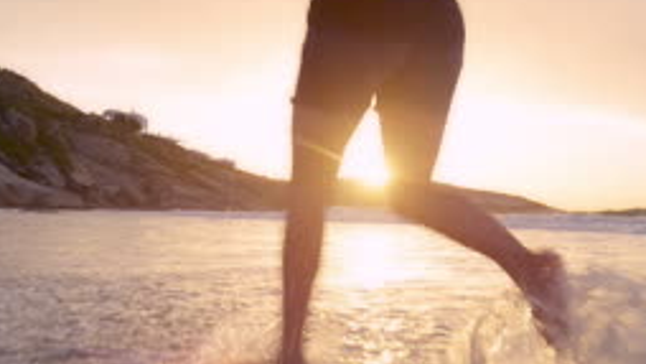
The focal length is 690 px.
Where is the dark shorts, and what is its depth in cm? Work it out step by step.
Position in the image: (385, 87)
Endpoints: (303, 54), (446, 118)
Size in the image = sqrt((446 - 303)^2 + (118 - 54)^2) = 157 px
True size ≈ 37.0 cm
Distance from the camera = focal length * true size / size in the image = 690 * 37.0 / 157 = 162.6 cm
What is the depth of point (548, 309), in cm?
147.8
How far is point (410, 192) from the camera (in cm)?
167.9
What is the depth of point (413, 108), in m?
1.664
